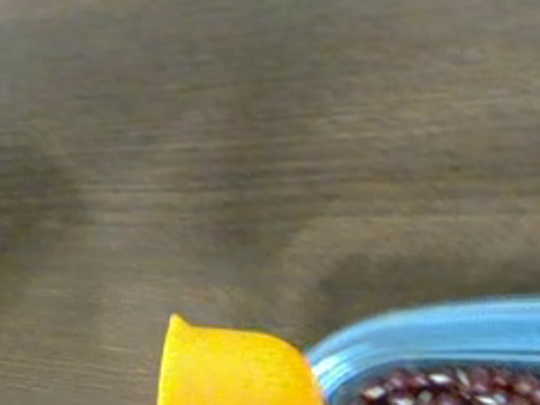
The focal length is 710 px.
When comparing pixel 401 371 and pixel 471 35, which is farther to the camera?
pixel 471 35

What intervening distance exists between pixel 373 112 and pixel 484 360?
112mm

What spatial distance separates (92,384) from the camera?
0.928 feet

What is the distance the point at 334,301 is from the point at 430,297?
3.3 centimetres

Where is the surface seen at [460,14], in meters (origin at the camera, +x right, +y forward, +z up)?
(0.067, 0.268, 0.067)

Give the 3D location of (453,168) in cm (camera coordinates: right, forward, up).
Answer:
(6.2, 25.6, 1.1)

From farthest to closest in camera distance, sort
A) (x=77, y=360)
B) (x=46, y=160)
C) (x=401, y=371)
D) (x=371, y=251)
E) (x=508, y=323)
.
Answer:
(x=46, y=160), (x=77, y=360), (x=371, y=251), (x=401, y=371), (x=508, y=323)

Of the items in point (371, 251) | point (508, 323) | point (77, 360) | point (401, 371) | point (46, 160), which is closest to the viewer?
point (508, 323)

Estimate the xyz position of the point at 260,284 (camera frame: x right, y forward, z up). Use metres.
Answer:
(-0.004, 0.269, -0.031)

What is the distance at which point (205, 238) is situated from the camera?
28.1 cm

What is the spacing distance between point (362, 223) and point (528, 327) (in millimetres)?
95

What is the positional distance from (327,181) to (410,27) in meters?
0.06

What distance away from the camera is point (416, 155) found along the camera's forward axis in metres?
0.26

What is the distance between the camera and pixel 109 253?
29.4cm

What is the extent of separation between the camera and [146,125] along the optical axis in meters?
0.30

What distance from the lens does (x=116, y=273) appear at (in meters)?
0.29

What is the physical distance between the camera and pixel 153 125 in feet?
0.98

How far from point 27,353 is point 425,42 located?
0.20m

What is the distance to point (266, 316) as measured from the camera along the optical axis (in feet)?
0.87

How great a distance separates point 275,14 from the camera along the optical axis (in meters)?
0.29

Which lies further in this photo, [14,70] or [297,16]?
[14,70]

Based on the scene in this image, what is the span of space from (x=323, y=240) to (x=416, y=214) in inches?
1.34
